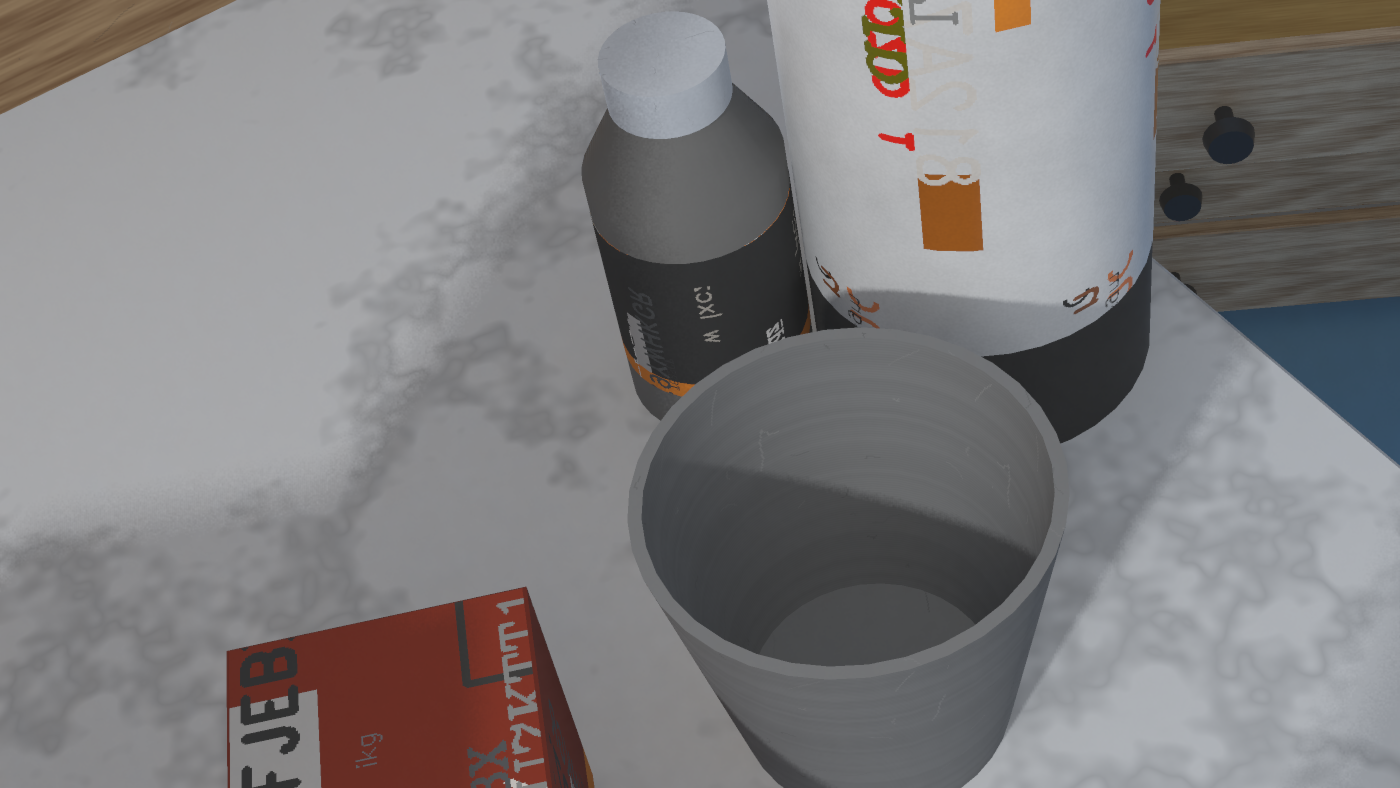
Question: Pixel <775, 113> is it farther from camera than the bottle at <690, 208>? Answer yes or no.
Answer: yes

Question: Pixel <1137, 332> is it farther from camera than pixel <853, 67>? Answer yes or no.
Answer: yes

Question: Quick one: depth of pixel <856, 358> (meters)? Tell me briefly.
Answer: Its depth is about 0.466 m.

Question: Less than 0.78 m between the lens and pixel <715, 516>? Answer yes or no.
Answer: yes

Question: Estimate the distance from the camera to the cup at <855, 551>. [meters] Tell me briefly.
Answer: I'd say 0.503 m.

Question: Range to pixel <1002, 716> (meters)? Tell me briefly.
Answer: Close to 0.460 m.

